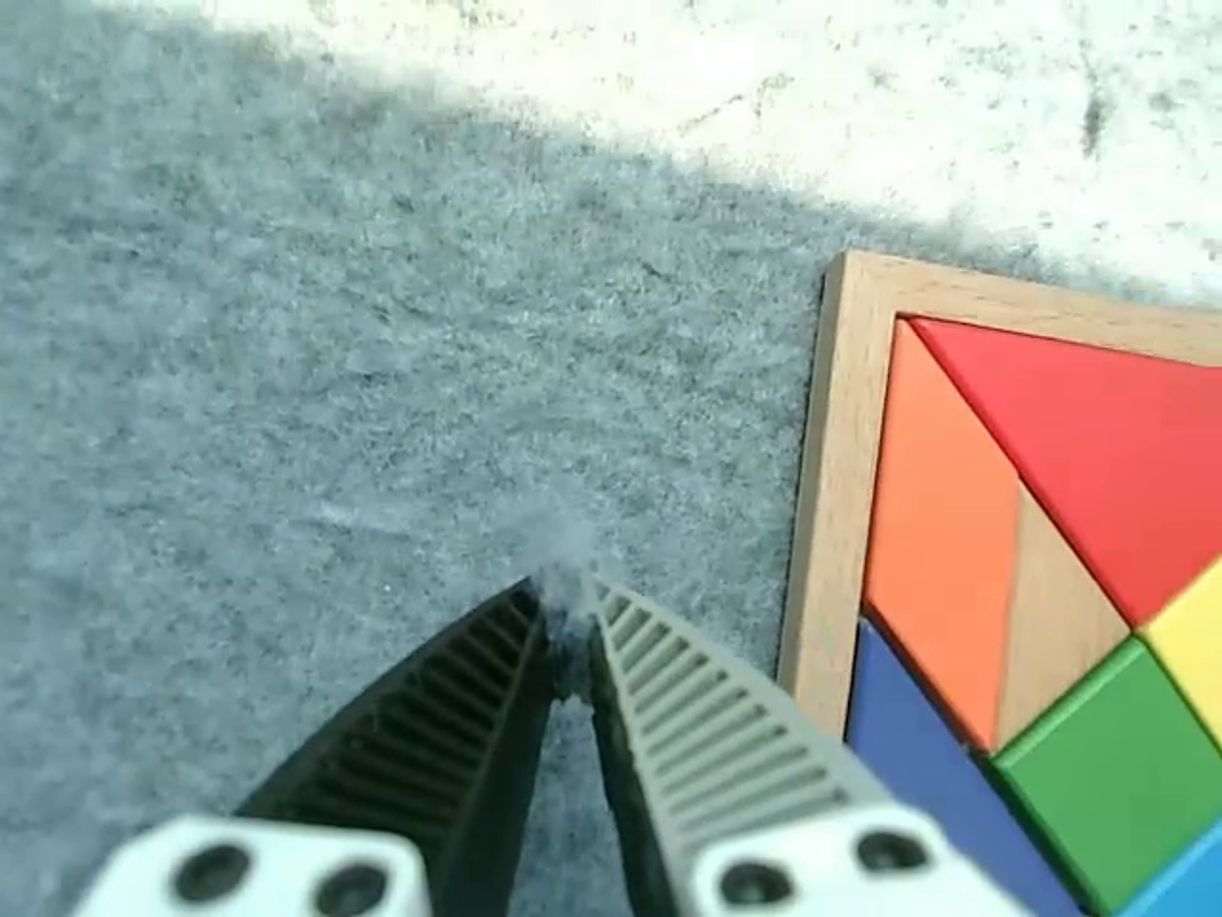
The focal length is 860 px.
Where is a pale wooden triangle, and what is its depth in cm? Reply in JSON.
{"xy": [1066, 625], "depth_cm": 15.6}
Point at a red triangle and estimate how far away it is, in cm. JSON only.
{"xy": [1110, 434], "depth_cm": 15.9}
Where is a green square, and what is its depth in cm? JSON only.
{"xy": [1114, 774], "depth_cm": 15.6}
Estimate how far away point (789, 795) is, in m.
0.083
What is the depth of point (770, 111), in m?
0.160
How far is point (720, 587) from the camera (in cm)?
15.4
